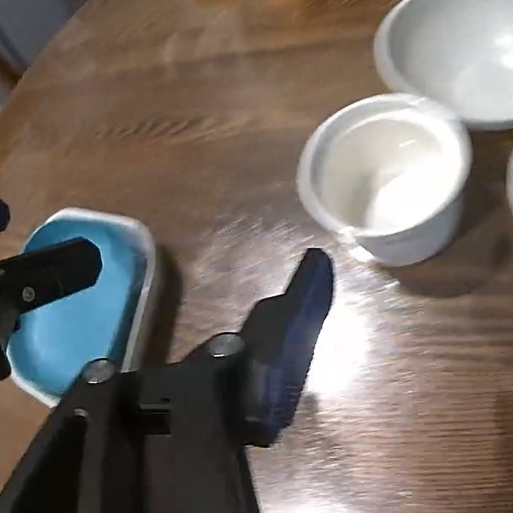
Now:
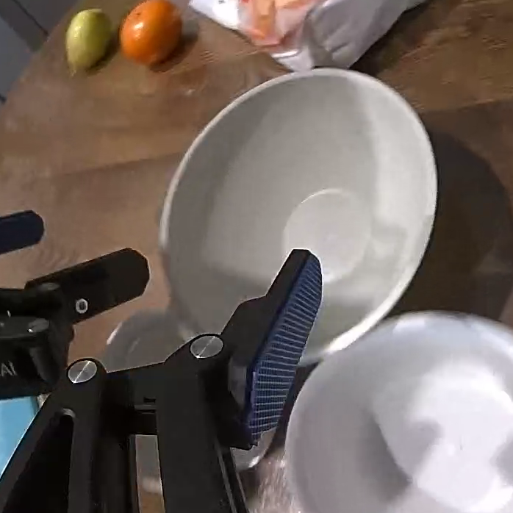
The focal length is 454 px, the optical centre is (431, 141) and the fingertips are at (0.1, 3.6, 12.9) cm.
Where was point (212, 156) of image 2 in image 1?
[411, 18]
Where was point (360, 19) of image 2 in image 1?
out of view
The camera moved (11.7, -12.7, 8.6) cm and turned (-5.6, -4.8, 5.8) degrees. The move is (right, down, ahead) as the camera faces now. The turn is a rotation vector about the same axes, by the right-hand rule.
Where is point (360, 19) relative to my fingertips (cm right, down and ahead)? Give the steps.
Same point in image 1: out of view, so can't triangulate
Depth ~ 26.7 cm
Right of the camera ~ -4.3 cm
Down from the camera ~ -7.4 cm
From the fingertips = (right, down, depth) - fingertips = (-4.3, -7.4, 26.7) - (0.1, 3.6, 12.9) = (-4.4, -11.0, 13.8) cm
Would the fingertips close on that exact spot? no
